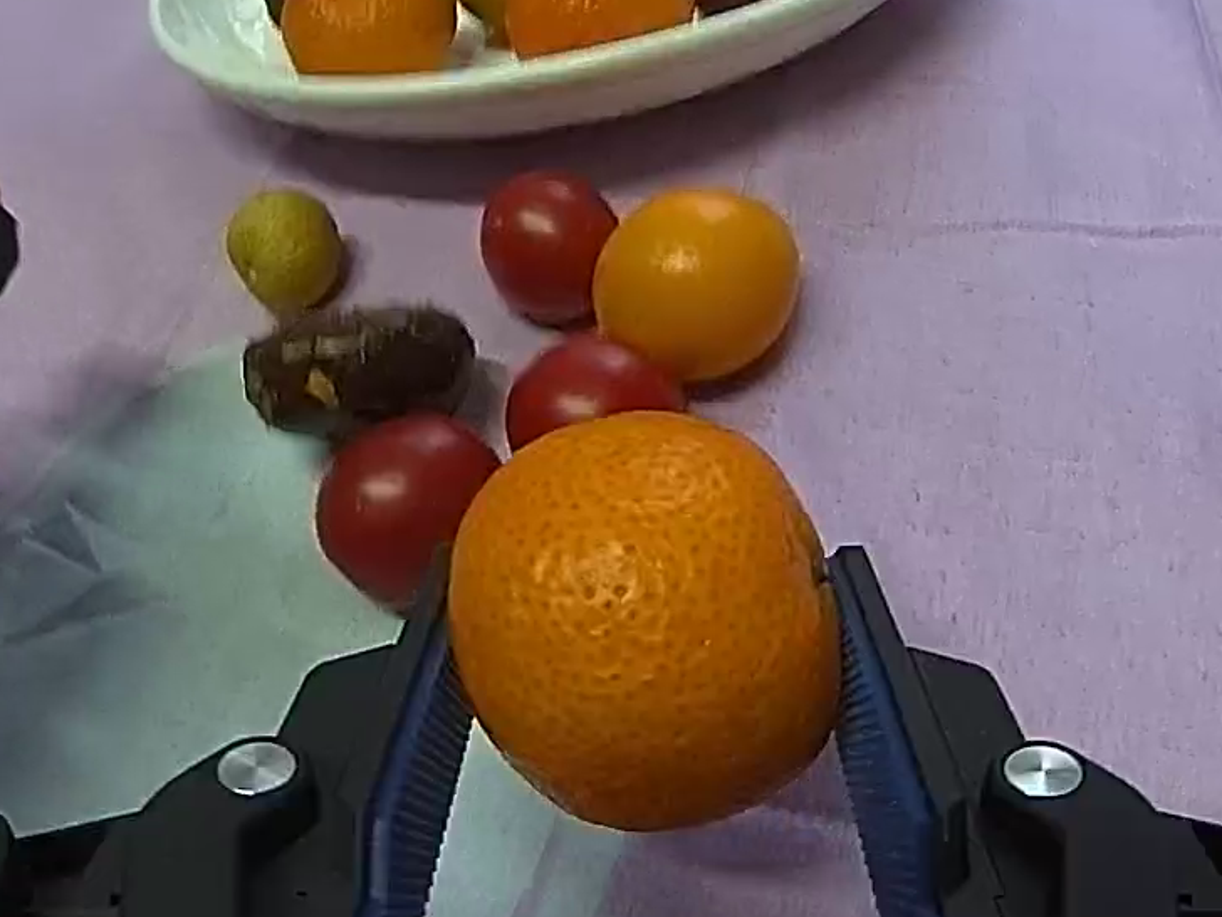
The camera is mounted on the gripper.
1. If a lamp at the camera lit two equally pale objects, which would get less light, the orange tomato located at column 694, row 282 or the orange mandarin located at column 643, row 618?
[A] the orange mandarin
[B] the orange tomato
B
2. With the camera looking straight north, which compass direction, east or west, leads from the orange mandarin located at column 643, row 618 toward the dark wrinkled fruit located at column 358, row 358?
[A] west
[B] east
A
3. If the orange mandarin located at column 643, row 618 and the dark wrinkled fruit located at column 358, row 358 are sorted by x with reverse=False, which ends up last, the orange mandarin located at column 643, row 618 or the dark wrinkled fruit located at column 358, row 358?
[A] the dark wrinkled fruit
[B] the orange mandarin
B
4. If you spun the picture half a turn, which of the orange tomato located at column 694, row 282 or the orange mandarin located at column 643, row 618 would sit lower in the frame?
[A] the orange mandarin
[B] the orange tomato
B
